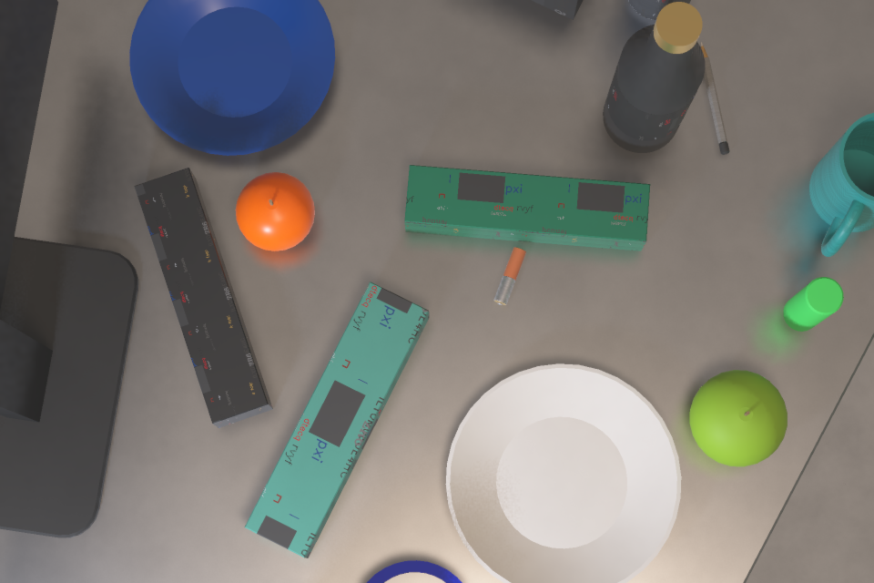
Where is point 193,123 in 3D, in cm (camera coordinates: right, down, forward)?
(-18.8, -13.0, 137.9)

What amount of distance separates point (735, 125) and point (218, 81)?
40.3 centimetres

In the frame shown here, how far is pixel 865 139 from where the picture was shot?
135.0cm

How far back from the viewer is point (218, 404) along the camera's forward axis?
1.317 meters

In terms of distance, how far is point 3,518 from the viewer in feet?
4.375

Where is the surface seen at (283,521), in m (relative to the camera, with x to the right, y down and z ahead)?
(-0.112, 0.168, 1.303)

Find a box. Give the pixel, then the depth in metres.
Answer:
[338,420], 1.315 metres

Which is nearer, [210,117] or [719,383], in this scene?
[719,383]

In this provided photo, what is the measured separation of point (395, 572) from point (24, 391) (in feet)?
0.983

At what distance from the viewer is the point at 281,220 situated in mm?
1325

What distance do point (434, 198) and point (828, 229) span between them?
1.002 feet

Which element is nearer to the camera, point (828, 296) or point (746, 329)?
point (828, 296)

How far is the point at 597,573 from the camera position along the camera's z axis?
4.325 feet

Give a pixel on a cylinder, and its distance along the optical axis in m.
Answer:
(813,303), 1.278 m

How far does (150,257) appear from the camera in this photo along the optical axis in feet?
4.511

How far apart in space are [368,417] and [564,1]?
0.353m

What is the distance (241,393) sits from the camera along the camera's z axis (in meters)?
1.319

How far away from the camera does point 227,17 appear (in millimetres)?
1401

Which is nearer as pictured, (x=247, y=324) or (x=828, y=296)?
(x=828, y=296)
